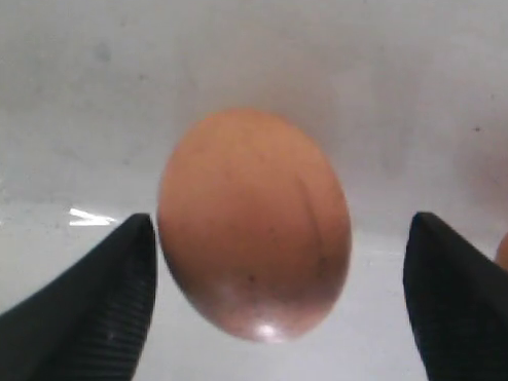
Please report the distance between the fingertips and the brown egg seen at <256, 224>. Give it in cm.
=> The distance from the fingertips to the brown egg seen at <256, 224> is 2.2 cm.
